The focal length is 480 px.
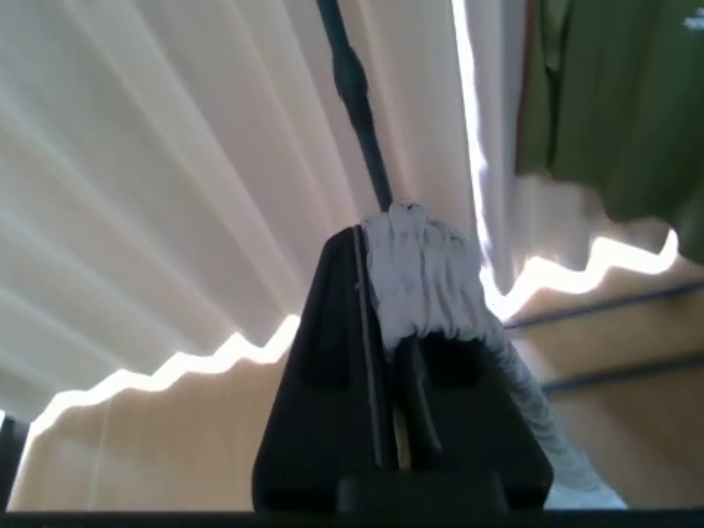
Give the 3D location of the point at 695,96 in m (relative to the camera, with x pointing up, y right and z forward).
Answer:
(0.200, 0.408, 0.582)

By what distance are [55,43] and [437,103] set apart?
0.54 m

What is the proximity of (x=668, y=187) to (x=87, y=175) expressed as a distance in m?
0.88

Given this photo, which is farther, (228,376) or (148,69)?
(228,376)

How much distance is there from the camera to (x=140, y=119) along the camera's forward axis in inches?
28.33

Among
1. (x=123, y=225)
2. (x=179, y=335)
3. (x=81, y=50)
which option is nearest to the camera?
(x=81, y=50)

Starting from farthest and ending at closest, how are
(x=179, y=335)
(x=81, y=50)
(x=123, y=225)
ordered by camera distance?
(x=179, y=335) > (x=123, y=225) > (x=81, y=50)

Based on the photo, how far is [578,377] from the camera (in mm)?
1065

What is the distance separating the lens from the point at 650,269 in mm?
1142

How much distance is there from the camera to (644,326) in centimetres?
108.4

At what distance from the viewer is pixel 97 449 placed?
129.8 centimetres

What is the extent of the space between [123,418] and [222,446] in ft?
1.10

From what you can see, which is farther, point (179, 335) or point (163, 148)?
point (179, 335)

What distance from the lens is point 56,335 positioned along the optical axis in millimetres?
1119

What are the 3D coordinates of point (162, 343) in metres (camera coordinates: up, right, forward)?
(-0.205, -0.493, 1.221)

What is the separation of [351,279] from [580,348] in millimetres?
1142

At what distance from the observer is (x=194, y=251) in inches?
37.62

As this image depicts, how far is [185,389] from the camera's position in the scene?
131.9 centimetres

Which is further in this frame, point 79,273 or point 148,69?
point 79,273

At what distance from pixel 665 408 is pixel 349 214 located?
29.56 inches

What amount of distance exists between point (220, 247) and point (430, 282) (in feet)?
3.12

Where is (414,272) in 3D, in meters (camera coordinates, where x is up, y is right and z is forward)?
(-0.001, 0.011, 0.089)

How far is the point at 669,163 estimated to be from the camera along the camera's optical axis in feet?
2.20
